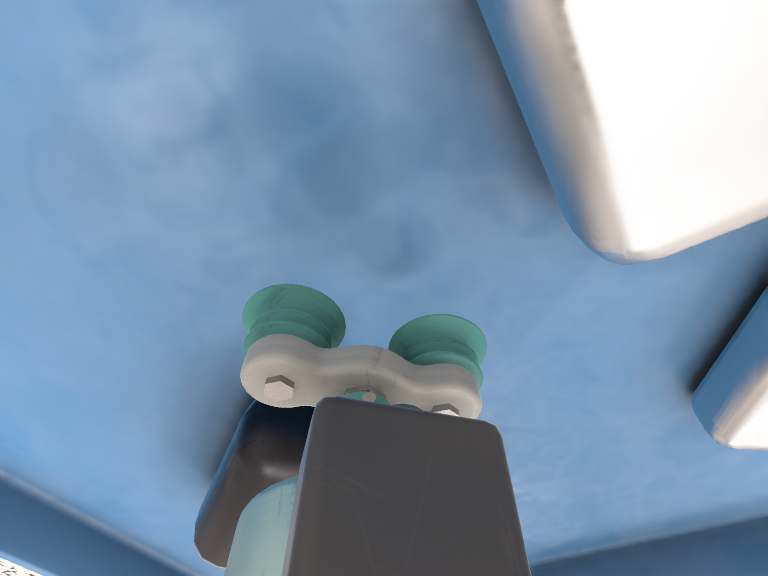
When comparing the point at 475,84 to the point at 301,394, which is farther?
the point at 475,84

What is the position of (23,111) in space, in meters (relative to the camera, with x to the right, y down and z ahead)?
(-0.128, -0.062, 0.166)

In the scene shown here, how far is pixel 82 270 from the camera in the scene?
0.208 metres

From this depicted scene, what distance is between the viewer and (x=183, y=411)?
0.878ft

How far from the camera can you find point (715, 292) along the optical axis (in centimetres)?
20.9

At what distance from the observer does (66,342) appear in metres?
0.236

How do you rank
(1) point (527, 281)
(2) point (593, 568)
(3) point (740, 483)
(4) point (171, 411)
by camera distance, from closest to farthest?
(1) point (527, 281)
(4) point (171, 411)
(3) point (740, 483)
(2) point (593, 568)

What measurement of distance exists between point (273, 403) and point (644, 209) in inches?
4.66

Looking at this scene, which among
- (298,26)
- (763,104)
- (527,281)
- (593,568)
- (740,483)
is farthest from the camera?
(593,568)

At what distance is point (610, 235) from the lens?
0.140 metres

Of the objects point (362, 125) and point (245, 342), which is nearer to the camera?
point (245, 342)

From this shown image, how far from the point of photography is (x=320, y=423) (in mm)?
71

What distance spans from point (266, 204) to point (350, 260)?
4.2cm

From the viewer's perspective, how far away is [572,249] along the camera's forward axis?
0.645 ft

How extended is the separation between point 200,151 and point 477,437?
0.489ft

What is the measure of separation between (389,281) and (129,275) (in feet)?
0.380

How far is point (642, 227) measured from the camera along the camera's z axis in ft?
0.441

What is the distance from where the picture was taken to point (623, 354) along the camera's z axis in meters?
0.233

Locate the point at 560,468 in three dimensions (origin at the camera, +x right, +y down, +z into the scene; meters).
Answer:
(0.111, 0.113, 0.295)

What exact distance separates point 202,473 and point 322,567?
288 mm

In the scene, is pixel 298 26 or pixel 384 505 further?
pixel 298 26

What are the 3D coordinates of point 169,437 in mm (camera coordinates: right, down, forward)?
(-129, 90, 283)

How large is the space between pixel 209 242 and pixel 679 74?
0.559ft
